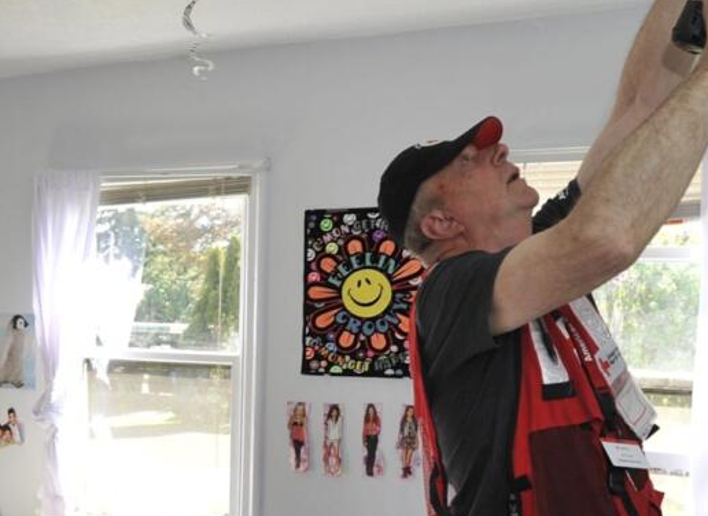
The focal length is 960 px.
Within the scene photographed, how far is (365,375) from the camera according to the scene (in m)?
3.07

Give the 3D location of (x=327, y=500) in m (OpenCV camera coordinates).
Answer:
(-0.09, 0.80, 3.10)

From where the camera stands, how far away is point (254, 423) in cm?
318

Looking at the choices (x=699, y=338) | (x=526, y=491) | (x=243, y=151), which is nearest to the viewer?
(x=526, y=491)

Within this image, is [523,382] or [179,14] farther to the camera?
[179,14]

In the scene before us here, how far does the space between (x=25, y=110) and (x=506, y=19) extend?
1830 millimetres

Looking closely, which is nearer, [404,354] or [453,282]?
[453,282]

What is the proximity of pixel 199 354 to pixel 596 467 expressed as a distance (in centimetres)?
219

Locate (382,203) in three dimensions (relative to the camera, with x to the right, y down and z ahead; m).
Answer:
(0.04, -0.08, 1.60)

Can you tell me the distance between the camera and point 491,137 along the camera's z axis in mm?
1526

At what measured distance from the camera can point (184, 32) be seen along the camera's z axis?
3.09m

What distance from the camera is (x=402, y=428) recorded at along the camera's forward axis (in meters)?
3.01

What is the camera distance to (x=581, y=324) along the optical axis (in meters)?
1.49

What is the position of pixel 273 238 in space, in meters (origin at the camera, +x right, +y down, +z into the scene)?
(-0.27, -0.06, 3.21)

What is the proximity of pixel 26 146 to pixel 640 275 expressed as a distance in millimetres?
2251

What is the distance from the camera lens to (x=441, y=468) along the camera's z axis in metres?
1.47

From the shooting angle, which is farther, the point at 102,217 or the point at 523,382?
the point at 102,217

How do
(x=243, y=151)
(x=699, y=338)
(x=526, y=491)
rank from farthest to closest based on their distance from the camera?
(x=243, y=151)
(x=699, y=338)
(x=526, y=491)

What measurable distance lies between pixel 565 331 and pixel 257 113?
2.01m

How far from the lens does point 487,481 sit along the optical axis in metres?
1.36

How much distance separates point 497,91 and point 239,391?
4.17 feet

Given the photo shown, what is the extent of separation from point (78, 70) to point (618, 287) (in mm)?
2055

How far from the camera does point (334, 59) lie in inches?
125
